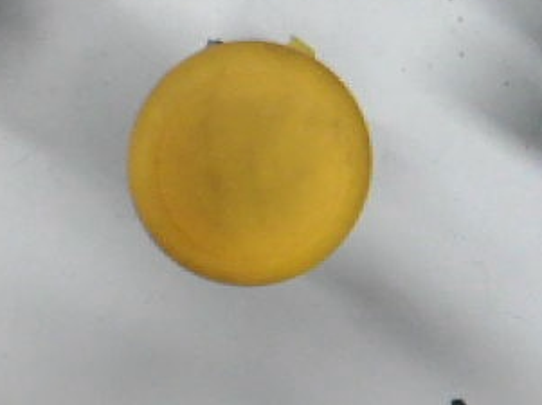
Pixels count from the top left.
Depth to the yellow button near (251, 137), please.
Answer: 13 centimeters
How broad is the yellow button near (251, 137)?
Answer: 4 centimeters
